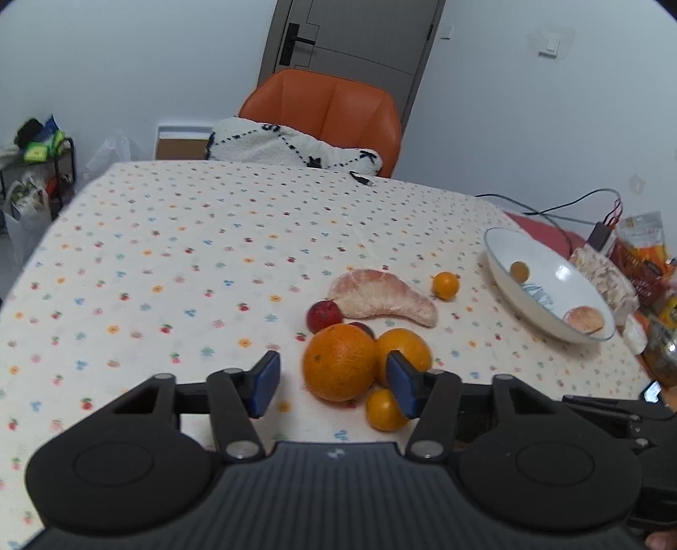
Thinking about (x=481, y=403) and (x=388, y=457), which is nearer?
(x=388, y=457)

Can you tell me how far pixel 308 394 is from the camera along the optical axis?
175mm

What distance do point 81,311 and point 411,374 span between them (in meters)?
0.214

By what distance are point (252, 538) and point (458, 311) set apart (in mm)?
272

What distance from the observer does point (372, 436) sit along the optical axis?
0.161 m

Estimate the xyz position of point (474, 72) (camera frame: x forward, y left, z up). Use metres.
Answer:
(1.142, -0.663, 1.003)

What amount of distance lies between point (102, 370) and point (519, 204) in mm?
1274

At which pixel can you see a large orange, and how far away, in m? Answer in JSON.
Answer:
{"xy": [341, 362], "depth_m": 0.155}

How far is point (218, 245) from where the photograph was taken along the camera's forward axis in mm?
266

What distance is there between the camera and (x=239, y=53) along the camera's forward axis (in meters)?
1.205

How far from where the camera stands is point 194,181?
1.174ft

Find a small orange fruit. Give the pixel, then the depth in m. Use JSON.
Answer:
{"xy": [383, 408], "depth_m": 0.158}

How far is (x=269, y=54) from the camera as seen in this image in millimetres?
1240

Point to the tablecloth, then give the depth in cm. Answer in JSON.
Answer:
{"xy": [169, 254], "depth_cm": 23.9}

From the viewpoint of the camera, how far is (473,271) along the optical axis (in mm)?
346

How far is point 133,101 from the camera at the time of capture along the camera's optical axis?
115.6 cm

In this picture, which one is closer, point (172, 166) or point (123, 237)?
point (123, 237)

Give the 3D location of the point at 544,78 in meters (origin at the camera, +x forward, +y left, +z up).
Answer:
(0.810, -0.801, 0.782)

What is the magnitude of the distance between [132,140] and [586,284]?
67.07 inches

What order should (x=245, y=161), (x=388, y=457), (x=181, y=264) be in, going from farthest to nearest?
(x=245, y=161) → (x=181, y=264) → (x=388, y=457)
